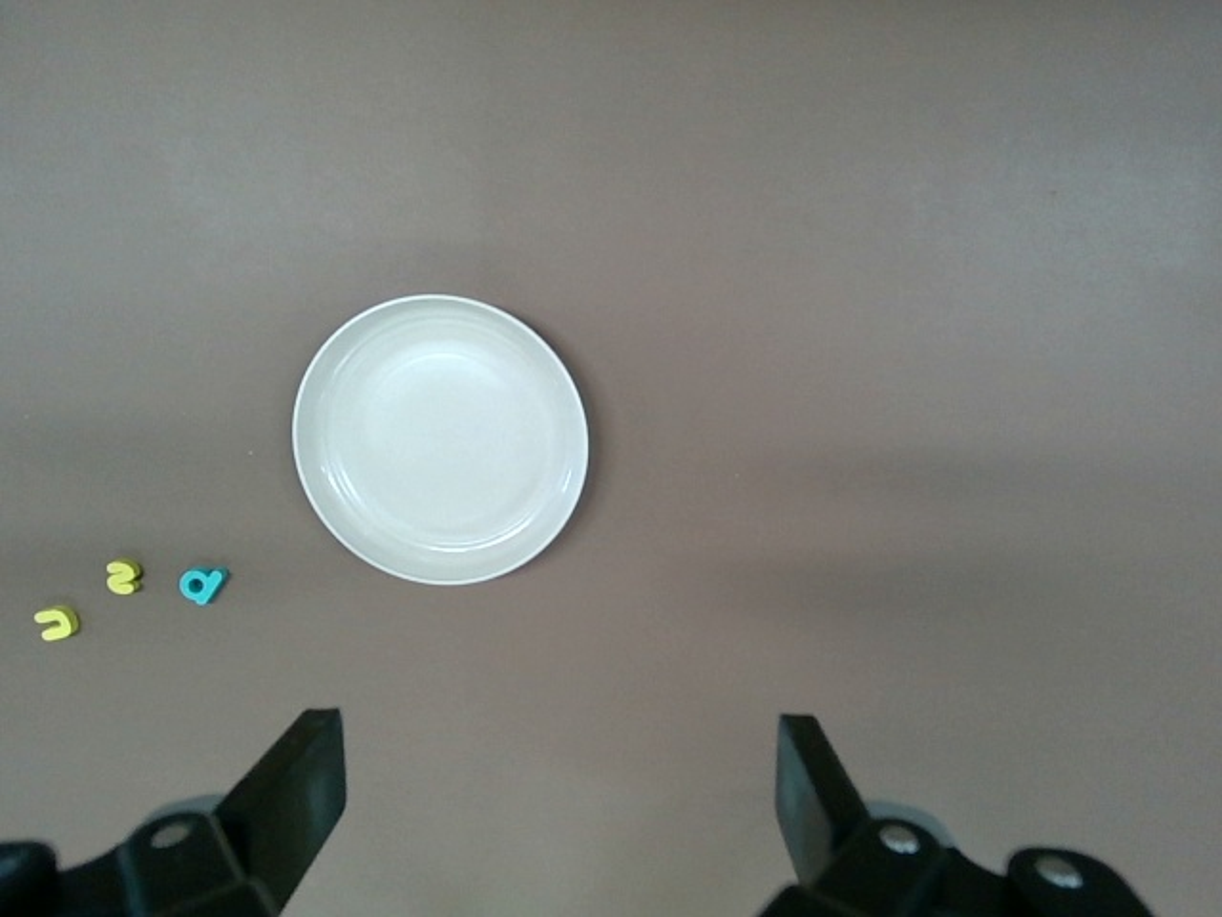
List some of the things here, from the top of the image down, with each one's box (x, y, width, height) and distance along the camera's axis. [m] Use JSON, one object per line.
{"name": "white plate", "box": [292, 296, 296, 289], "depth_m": 0.514}
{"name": "yellow letter", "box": [107, 558, 36, 38], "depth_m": 0.535}
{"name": "yellow letter", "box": [34, 606, 46, 36], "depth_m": 0.543}

